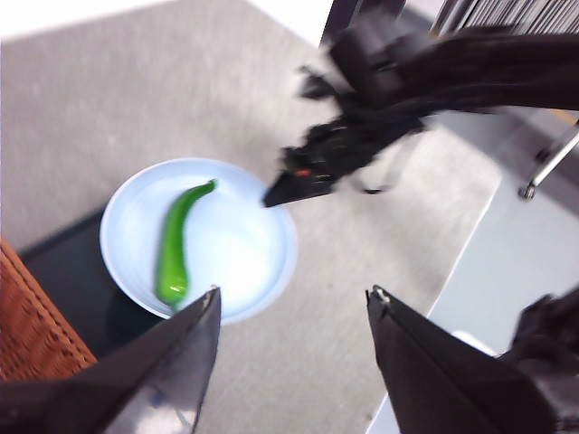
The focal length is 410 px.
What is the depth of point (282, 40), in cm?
91.8
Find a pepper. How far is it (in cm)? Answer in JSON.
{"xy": [172, 278], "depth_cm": 45.5}
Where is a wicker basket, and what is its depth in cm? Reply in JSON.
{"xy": [41, 347], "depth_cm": 37.6}
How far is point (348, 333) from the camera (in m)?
0.52
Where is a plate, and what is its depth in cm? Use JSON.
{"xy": [240, 243], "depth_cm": 54.4}
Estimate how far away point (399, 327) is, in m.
0.10
